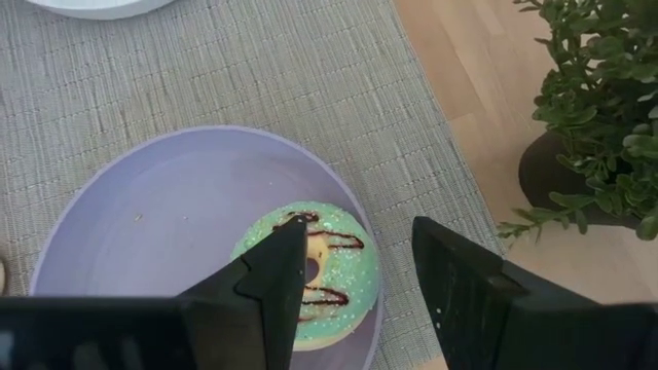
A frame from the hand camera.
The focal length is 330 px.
Question: How much further from the camera does the lilac plate at pixel (153,216) appear to be than the green donut at pixel (323,273)?
Answer: 1.7 in.

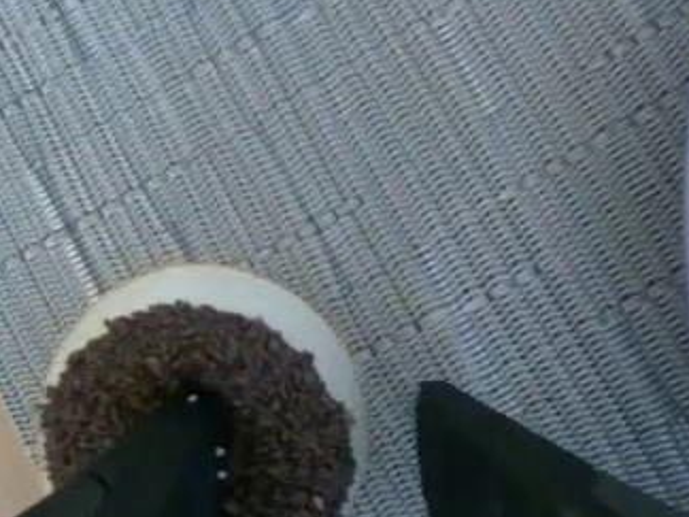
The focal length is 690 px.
Question: How much further from the camera does the grey mat at pixel (290,111) appear to be than the mini dark brown donut at pixel (286,422)?
Answer: 0.9 in.

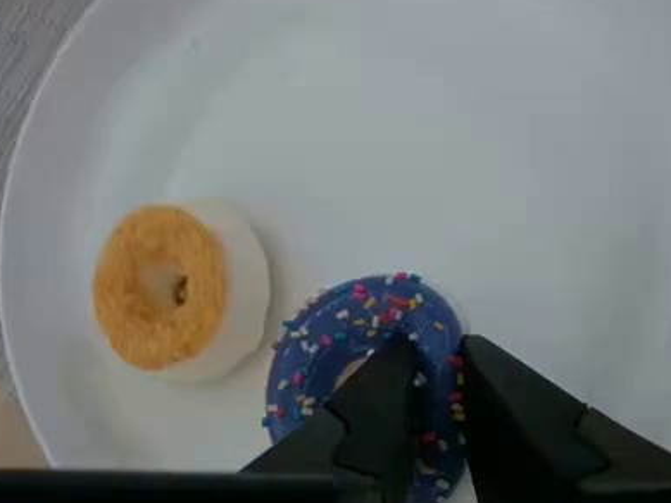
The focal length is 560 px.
Question: How much further from the camera does the point at (582,131) appear to be than the purple sprinkled mini donut at pixel (328,336)?
Answer: 1.2 in.

